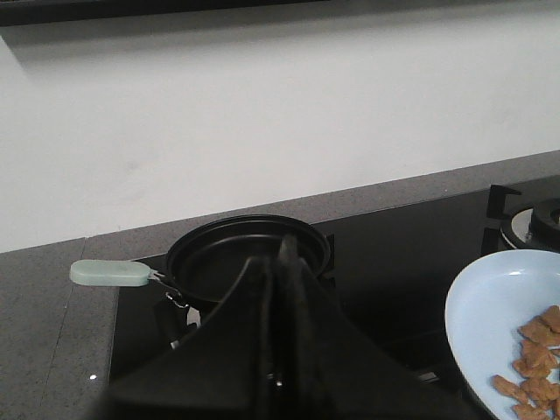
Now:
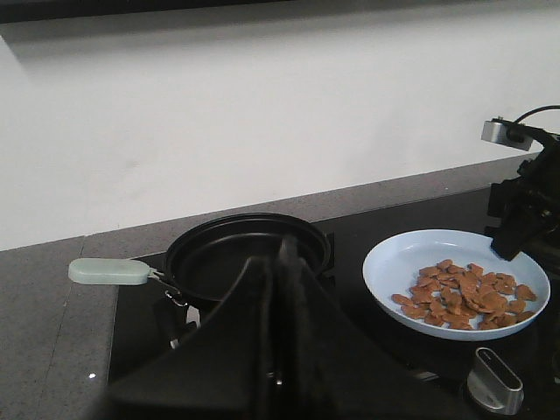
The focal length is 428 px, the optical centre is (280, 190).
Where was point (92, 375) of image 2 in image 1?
[93, 377]
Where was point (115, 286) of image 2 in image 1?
[116, 288]
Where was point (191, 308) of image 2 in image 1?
[191, 309]
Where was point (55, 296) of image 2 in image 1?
[56, 297]
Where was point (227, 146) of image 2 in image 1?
[227, 148]
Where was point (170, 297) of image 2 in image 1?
[170, 298]
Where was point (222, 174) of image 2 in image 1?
[223, 176]
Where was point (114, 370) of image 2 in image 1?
[115, 371]
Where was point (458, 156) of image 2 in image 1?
[458, 157]
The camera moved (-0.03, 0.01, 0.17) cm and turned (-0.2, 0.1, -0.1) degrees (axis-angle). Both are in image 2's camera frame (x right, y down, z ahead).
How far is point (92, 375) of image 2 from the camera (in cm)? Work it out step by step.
Match in image 1: (93, 377)
Lens distortion: small
Corrected for the turn = (93, 377) rotated by (0.2, -0.1, 0.1) degrees = (92, 375)
Shift in x = 92 - 92 = 0 px, too small to triangulate
Estimated depth ~ 41.7 cm
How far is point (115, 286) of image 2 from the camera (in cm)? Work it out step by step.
Match in image 1: (116, 288)
Lens distortion: small
Corrected for the turn = (116, 288) rotated by (0.2, -0.1, 0.1) degrees = (115, 286)
Shift in x = 115 - 115 = 0 px, too small to triangulate
Estimated depth ~ 54.5 cm
